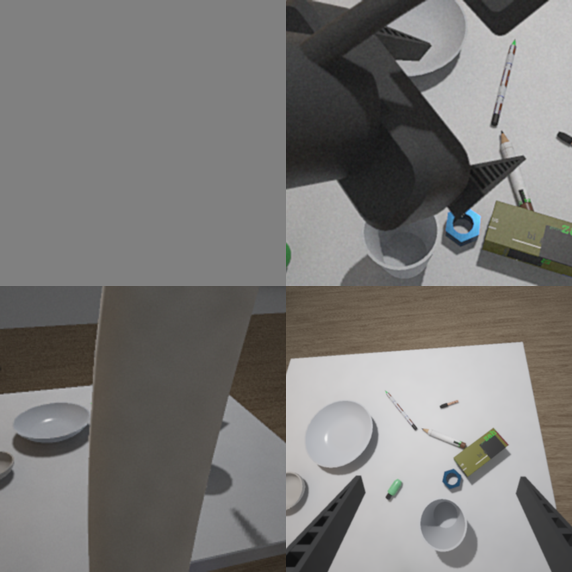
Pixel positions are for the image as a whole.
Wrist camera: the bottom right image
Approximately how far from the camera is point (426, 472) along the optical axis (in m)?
0.401

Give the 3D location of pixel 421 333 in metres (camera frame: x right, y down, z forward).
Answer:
(-0.055, -0.763, 1.363)

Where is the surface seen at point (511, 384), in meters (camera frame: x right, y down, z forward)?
(0.218, -0.118, 0.433)

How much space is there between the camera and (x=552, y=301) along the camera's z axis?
1.272 meters

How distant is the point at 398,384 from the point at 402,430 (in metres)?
0.135

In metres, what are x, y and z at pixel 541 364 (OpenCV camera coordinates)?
(0.784, -0.447, 1.126)

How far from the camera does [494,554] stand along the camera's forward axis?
0.332 metres

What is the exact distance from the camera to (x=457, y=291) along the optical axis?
56.91 inches

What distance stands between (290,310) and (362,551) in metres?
2.165

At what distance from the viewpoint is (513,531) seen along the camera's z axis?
0.337 meters

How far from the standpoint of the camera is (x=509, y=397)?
0.423 meters

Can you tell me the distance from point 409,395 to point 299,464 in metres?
0.326

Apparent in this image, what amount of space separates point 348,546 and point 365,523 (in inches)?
2.15

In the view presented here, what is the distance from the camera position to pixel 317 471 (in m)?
0.443

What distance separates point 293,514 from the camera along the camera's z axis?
420 millimetres

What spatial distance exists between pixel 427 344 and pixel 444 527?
129.2 centimetres

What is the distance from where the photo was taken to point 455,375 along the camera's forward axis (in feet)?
1.529
